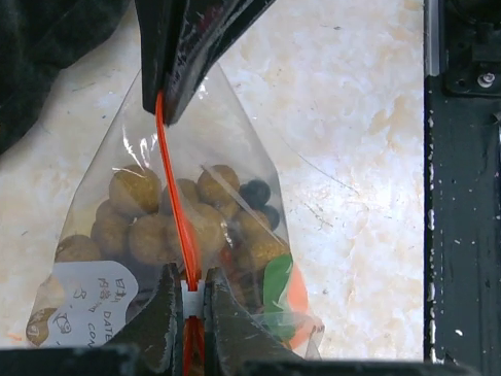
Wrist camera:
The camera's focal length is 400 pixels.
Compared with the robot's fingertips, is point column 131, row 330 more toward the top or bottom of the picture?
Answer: Bottom
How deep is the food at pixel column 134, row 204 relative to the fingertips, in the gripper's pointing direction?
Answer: About 44 mm
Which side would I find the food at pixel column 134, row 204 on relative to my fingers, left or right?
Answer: Left
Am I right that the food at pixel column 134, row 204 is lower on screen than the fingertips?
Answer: No
